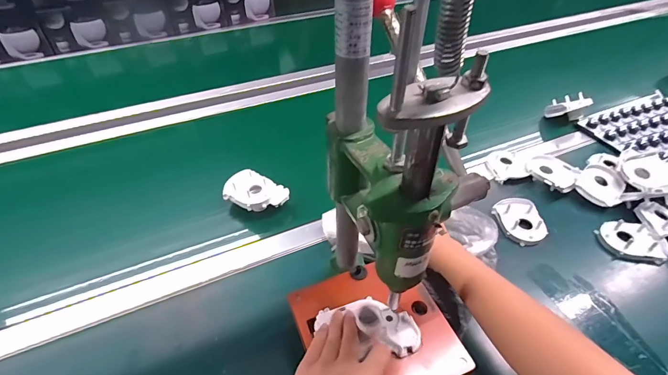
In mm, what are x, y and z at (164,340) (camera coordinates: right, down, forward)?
(-209, 189, 447)

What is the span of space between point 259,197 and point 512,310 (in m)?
0.39

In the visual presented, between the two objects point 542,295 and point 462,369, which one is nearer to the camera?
point 462,369

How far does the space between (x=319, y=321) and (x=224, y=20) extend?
12.13 inches

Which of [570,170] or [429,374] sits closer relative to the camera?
[429,374]

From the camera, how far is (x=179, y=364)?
42.6cm

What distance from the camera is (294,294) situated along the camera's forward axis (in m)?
0.42

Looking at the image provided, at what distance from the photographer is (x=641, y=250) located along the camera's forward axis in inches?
20.67

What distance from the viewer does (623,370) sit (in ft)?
0.97

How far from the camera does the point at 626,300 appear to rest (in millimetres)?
475

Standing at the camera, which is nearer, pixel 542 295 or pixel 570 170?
pixel 542 295

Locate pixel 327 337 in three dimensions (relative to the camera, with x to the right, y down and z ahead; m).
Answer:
(-0.006, 0.149, 0.359)

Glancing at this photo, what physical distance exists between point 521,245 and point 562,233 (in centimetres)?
7.9

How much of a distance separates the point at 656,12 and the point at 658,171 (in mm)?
1073

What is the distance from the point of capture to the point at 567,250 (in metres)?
0.54

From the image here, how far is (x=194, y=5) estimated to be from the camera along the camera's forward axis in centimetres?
29.6

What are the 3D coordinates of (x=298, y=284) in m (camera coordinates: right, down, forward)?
(-0.048, 0.132, 0.496)

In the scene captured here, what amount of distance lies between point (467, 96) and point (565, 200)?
52.2cm

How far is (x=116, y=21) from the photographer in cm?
28.1

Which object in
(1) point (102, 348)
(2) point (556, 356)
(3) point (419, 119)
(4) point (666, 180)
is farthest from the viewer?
(4) point (666, 180)

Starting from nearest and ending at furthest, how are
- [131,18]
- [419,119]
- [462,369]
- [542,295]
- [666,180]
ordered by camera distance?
[419,119]
[131,18]
[462,369]
[542,295]
[666,180]

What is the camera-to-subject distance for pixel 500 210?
0.59 meters

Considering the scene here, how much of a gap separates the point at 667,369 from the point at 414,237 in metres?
0.39
